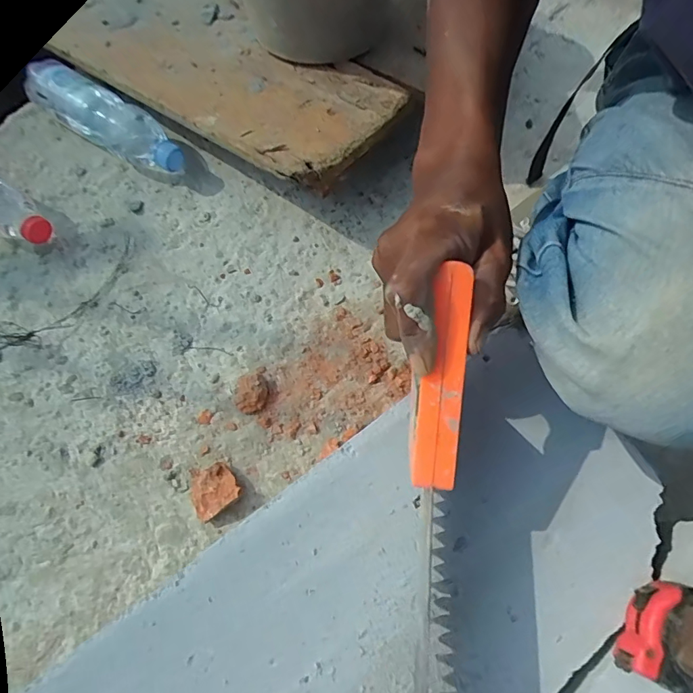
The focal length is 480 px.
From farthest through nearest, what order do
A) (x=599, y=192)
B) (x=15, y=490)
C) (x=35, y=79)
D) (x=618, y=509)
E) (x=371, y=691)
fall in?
1. (x=35, y=79)
2. (x=15, y=490)
3. (x=618, y=509)
4. (x=371, y=691)
5. (x=599, y=192)

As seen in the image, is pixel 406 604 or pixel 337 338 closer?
pixel 406 604

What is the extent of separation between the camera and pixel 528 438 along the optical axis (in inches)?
13.92

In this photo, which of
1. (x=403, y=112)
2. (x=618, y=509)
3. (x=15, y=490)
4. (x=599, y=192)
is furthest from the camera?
(x=403, y=112)

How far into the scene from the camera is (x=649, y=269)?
199 millimetres

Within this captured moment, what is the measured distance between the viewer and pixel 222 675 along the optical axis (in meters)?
0.30

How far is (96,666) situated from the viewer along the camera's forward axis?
0.30 meters

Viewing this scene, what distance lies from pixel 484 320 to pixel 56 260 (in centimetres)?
53.6

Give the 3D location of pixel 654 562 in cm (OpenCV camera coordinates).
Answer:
(20.3, 14.3, 31.9)

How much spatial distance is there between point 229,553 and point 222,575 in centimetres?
1.4

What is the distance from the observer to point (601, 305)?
0.21 metres

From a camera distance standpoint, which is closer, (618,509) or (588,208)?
(588,208)

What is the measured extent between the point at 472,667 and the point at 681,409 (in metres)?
0.21

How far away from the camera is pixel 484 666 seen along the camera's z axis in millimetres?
297

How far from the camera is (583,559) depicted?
1.046 feet

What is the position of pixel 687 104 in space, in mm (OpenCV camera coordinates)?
(187, -133, 265)

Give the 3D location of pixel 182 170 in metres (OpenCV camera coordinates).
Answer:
(-0.207, -0.222, 0.609)

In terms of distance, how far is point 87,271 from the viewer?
0.57m

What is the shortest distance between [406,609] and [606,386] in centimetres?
19.7

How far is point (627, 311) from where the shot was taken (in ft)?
0.65

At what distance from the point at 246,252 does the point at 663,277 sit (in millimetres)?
470

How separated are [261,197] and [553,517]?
0.48 meters

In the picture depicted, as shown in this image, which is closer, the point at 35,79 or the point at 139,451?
the point at 139,451
